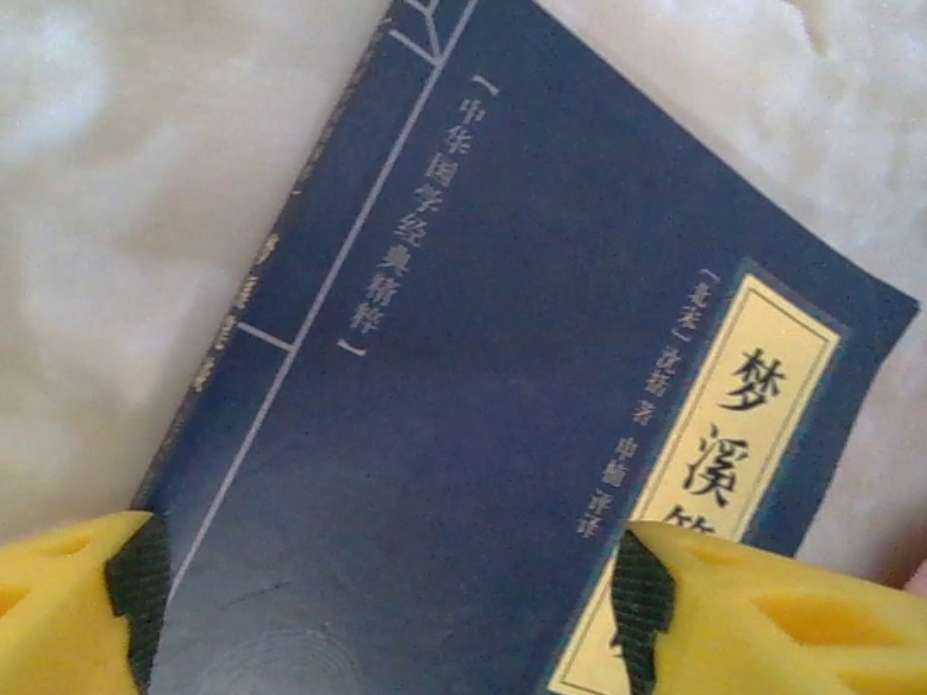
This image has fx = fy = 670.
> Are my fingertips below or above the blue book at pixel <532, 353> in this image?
below
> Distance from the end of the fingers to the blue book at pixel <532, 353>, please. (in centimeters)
4.2 cm
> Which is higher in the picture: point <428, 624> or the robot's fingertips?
the robot's fingertips
